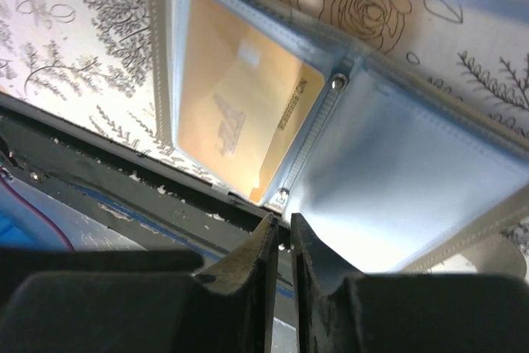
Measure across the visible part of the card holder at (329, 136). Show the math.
True size ≈ 16.5 cm
Edge pixels: (152, 36), (495, 233)
Size in the image = √((495 - 152)² + (233 - 36)²) = 396 px
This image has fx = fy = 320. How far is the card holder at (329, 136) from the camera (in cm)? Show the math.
Distance from the camera = focal length · true size / size in the image = 320 · 16.5 / 396 = 13.3 cm
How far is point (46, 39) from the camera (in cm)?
17.8
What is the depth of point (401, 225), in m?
0.136
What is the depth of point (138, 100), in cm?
17.7
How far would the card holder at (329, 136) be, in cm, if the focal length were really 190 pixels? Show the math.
Distance from the camera = focal length · true size / size in the image = 190 · 16.5 / 396 = 7.9 cm
